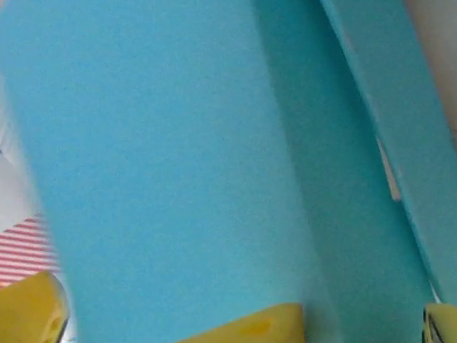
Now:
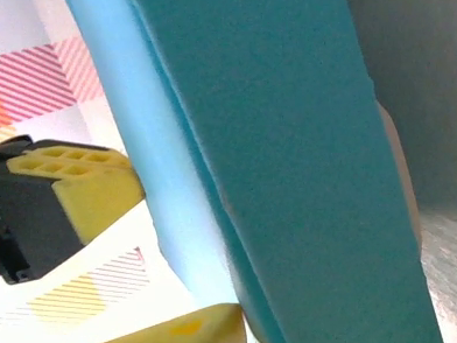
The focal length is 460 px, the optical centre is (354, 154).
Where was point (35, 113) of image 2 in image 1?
hidden
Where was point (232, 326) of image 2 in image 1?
on the gripper
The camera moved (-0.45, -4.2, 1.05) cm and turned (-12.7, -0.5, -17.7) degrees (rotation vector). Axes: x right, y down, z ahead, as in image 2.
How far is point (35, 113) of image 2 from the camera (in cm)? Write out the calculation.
Match in image 1: hidden, so can't triangulate
Estimated depth ≈ 61.0 cm
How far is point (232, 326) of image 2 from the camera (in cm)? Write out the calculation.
Match in image 1: it moves with the camera, so can't triangulate
Estimated depth ≈ 8.4 cm
